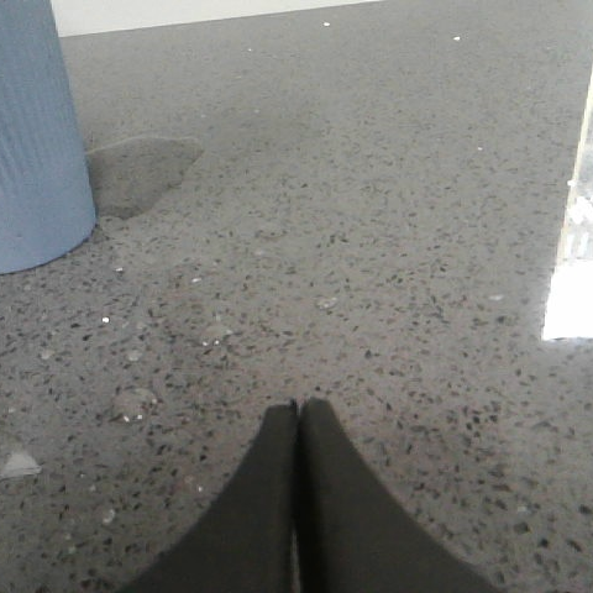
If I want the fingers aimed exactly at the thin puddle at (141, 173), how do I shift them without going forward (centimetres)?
Left by 7.6 centimetres, up by 1.8 centimetres
